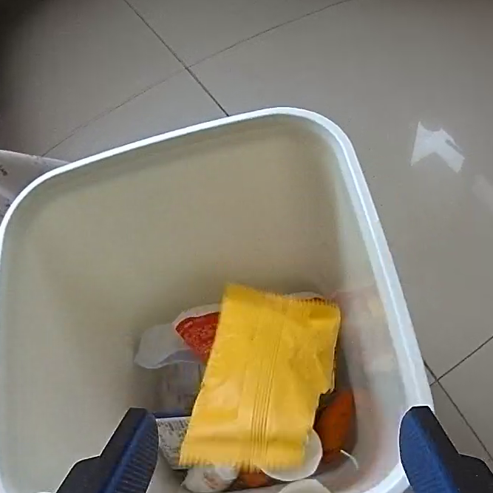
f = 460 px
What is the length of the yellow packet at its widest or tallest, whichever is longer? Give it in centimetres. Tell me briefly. I'd guess 13.6cm.
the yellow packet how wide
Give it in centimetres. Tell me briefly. I'd estimate 8.4cm.
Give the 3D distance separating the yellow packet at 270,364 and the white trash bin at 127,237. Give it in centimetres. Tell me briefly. About 13.9cm, straight-line.
